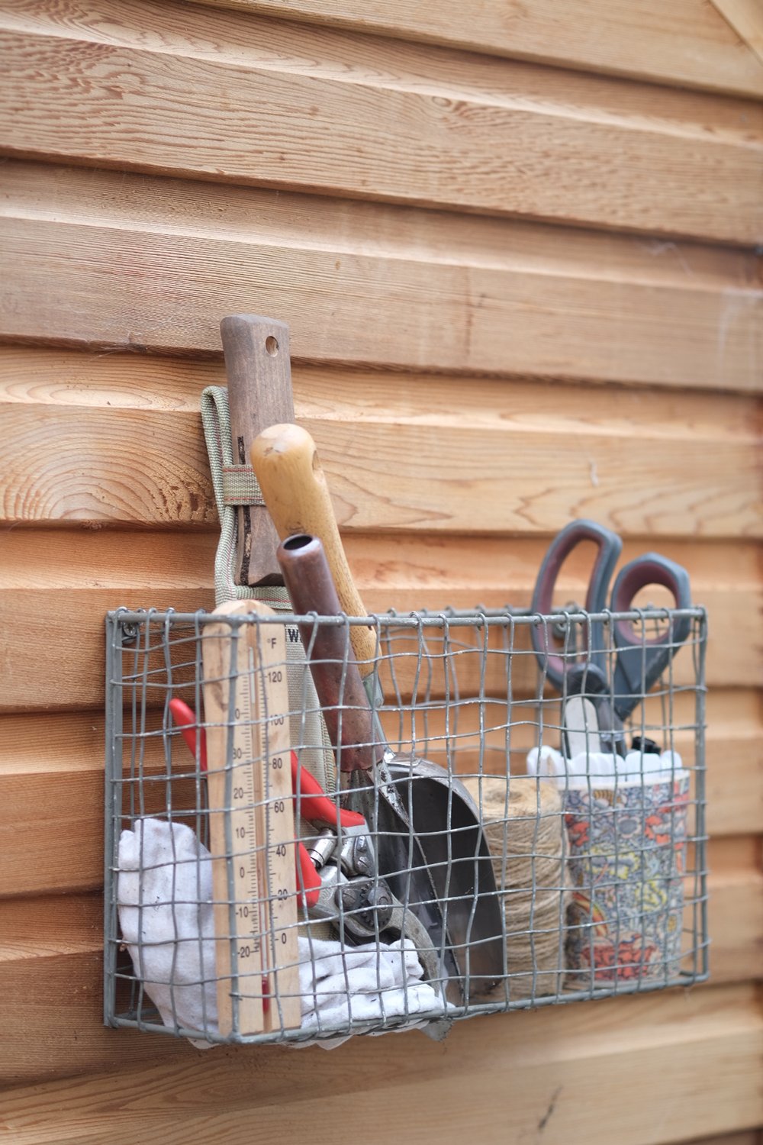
Say whether the scissors at (625, 637) sits closer to the lens than the wooden thermometer at (251, 824) does. -> No.
Say whether the wire basket at (333, 865) sits closer to the lens than point (533, 348) does. -> Yes.
Say whether the ball of twine at (529, 876) sits closer to the lens than point (571, 426) does. -> Yes.
Say whether the white cloth rag at (190, 947) sits closer to the lens than point (584, 373) does. -> Yes.
How far back from the lens is point (575, 850)? -> 85.2 cm.
Checking: how far is the wire basket at (333, 865) from the white cloth rag at (190, 947)? -> 7.4 cm.
Estimate the real-world distance between the scissors at (625, 637) and point (571, 426). -> 13.3 cm.
